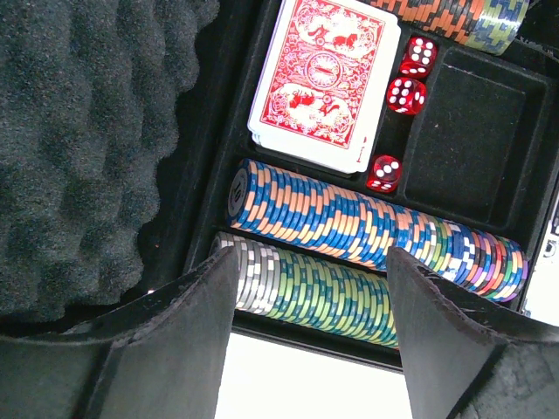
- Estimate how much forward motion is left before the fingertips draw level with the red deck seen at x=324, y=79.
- 111 millimetres
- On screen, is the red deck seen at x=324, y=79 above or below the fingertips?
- above
